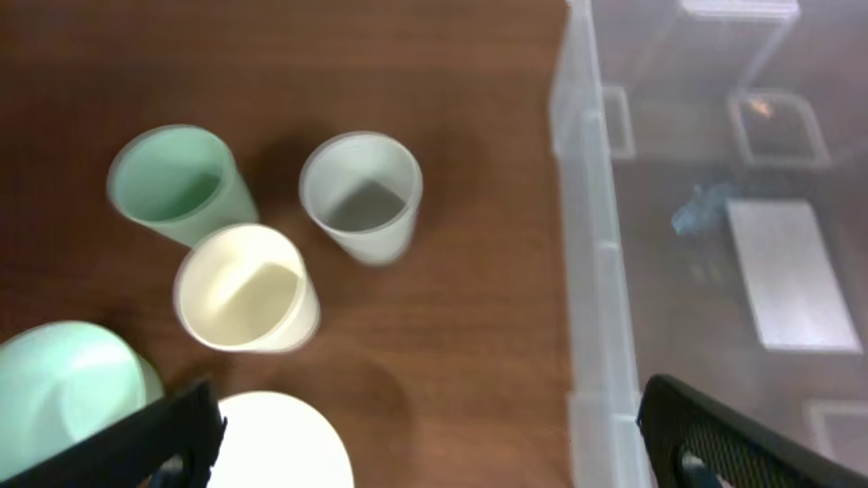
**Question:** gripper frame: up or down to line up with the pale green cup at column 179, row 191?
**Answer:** In the gripper's own frame, pointing straight at the pale green cup at column 179, row 191 requires the gripper to move down.

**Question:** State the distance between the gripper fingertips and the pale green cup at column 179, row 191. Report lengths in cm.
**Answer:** The fingertips are 33 cm from the pale green cup at column 179, row 191.

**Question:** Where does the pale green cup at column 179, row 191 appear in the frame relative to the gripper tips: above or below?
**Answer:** The pale green cup at column 179, row 191 appears above the gripper tips in the frame.

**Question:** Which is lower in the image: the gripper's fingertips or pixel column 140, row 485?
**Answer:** Pixel column 140, row 485 is lower in the image.

